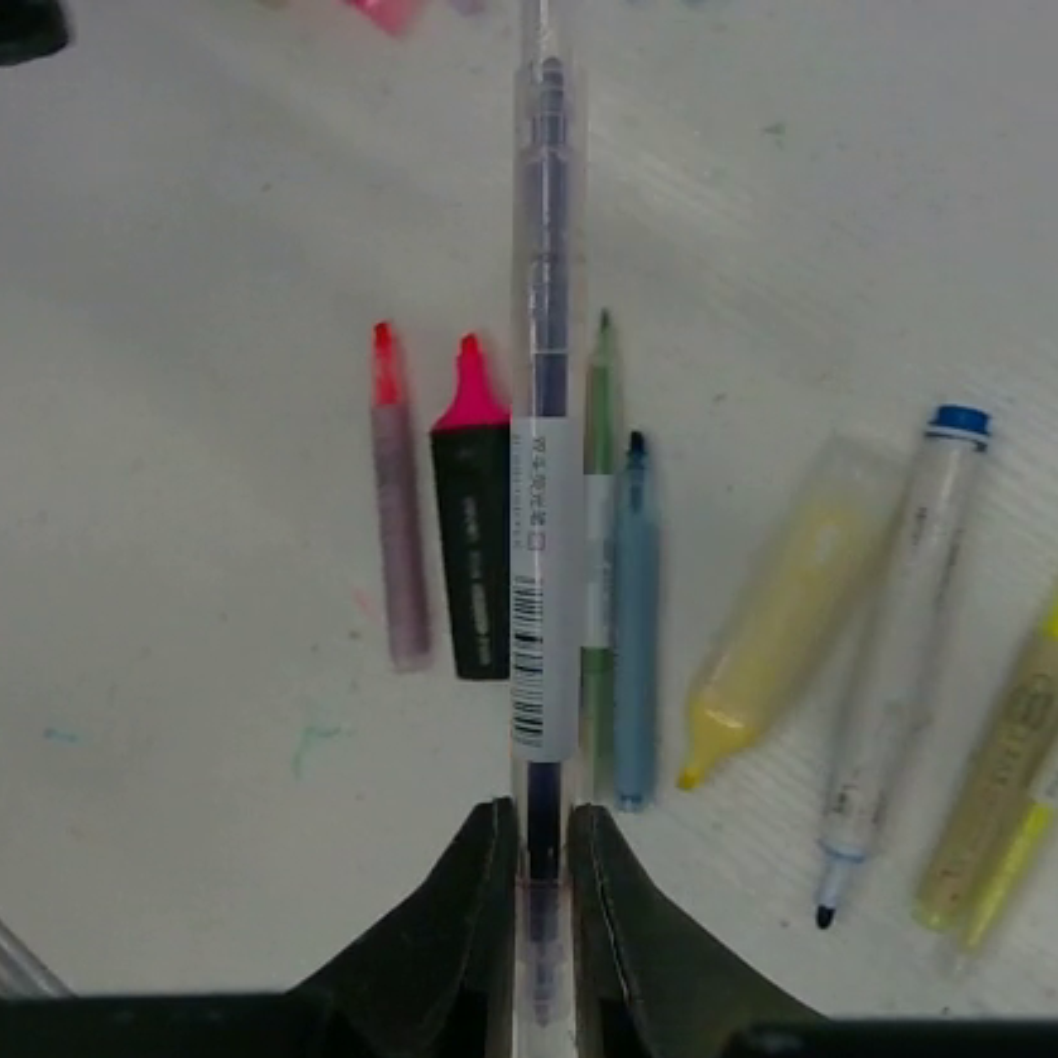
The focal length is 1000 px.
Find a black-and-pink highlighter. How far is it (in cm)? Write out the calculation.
Position in the image: (473, 518)
Edges: (469, 334), (469, 680)
Size in the image = 680 - 334 = 346 px
Actual size: about 9.9 cm
Depth = focal length * actual size / size in the image = 1000 * 9.9 / 346 = 28.6 cm
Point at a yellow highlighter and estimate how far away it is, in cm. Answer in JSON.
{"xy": [781, 607], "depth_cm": 25.6}
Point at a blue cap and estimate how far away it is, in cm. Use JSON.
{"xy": [958, 425], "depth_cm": 23.8}
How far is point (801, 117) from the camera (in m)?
0.255
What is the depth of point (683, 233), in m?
0.268
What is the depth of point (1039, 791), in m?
0.242
